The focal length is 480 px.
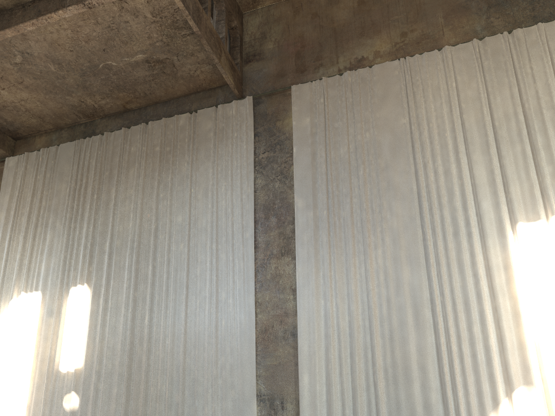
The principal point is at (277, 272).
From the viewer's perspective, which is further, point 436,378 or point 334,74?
point 334,74

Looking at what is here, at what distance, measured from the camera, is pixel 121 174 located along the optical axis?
1217 centimetres

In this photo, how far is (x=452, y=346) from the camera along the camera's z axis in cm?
830

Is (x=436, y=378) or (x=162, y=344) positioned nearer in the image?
(x=436, y=378)

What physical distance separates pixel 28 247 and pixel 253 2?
867 centimetres

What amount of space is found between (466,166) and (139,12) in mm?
7419

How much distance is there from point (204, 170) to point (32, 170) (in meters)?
5.49

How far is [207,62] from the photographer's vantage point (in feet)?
37.2

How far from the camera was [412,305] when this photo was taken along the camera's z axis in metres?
8.80

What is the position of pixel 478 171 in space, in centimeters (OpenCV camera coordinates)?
(385, -193, 911)

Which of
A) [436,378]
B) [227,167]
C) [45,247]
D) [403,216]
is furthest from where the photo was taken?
[45,247]

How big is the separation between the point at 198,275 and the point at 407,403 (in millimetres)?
5058

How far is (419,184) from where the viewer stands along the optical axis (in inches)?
369

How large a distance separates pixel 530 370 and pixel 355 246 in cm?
377

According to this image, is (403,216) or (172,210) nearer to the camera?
(403,216)

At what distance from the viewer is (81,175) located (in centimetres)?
1256

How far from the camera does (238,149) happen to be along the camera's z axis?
36.6 feet

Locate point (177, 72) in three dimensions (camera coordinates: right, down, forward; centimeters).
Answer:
(-244, -488, 1164)

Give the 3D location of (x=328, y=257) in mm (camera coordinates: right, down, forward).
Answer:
(1016, -297, 9551)

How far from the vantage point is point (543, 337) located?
789 centimetres

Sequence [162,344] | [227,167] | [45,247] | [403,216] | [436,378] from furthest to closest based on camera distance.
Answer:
[45,247], [227,167], [162,344], [403,216], [436,378]

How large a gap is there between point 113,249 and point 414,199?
707 cm

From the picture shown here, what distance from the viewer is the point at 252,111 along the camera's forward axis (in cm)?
1136
